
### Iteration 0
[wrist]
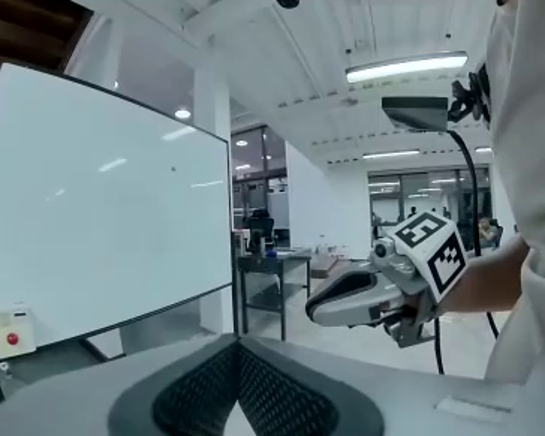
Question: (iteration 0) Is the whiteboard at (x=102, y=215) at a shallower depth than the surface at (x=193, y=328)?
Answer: Yes


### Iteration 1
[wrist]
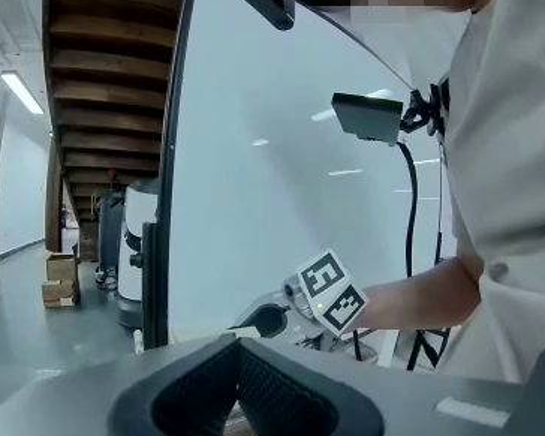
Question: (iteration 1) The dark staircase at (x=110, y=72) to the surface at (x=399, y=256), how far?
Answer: 7.0 feet

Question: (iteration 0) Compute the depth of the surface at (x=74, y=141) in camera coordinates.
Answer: 1.8 feet

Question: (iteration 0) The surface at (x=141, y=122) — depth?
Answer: 2.6 feet

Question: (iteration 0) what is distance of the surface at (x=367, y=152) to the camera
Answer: 14.4 feet

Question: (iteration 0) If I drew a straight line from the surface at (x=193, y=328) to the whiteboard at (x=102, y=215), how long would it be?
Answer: 5.0 feet

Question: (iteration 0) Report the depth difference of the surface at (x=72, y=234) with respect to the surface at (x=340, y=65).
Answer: -4.8 feet

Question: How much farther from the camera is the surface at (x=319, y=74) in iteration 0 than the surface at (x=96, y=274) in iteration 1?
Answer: 1.7 feet

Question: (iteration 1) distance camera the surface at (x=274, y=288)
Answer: 1.4 feet

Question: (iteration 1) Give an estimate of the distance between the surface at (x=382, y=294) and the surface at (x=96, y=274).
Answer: 8.5 feet

